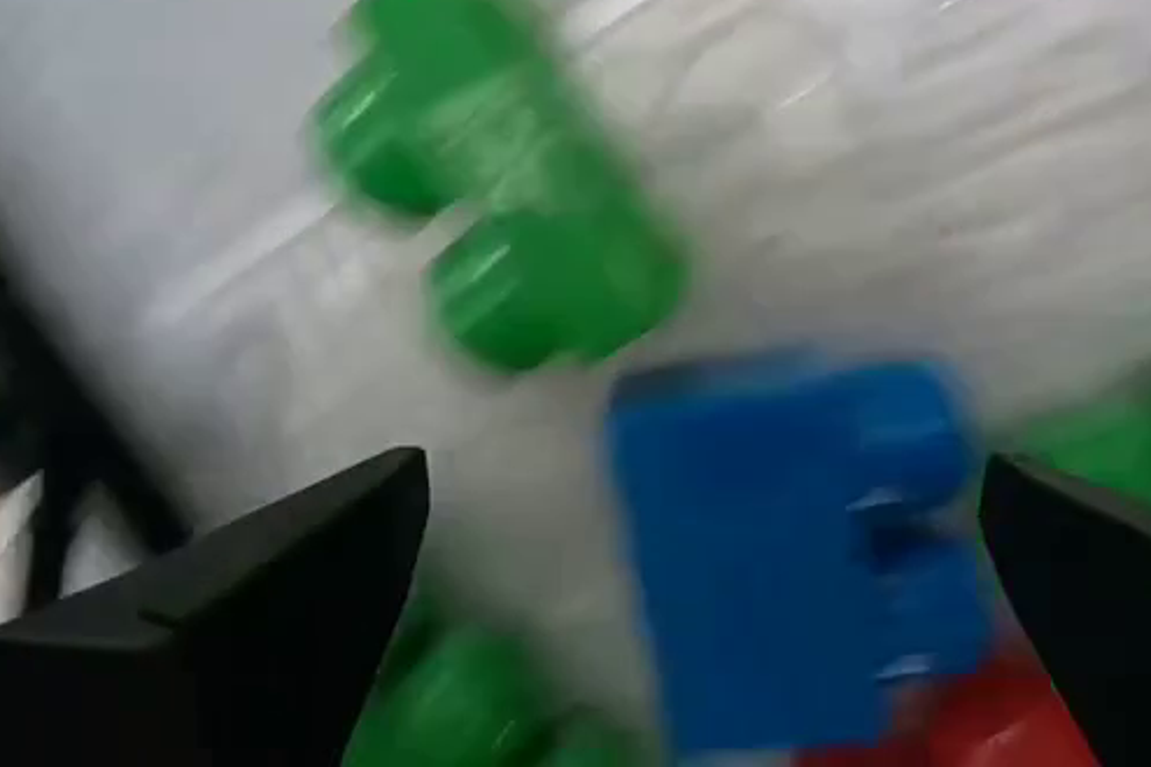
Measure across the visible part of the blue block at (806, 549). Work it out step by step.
Actual size ≈ 5.9 cm
Opposite edges: (638, 570), (962, 530)
Apparent size = √((962 − 638)² + (570 − 530)²) = 326 px
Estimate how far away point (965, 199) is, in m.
0.137
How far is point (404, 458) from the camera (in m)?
0.102
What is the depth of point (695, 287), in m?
0.146
